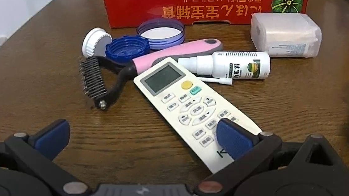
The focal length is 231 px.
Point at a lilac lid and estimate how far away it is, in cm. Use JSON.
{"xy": [160, 31], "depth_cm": 33.3}
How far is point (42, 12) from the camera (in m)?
0.52
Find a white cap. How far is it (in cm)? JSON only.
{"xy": [96, 40], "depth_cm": 27.3}
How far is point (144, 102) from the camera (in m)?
0.23
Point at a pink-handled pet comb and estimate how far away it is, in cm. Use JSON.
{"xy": [145, 63], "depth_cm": 24.6}
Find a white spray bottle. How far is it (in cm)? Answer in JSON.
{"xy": [234, 65], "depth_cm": 21.8}
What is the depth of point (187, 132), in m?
0.17
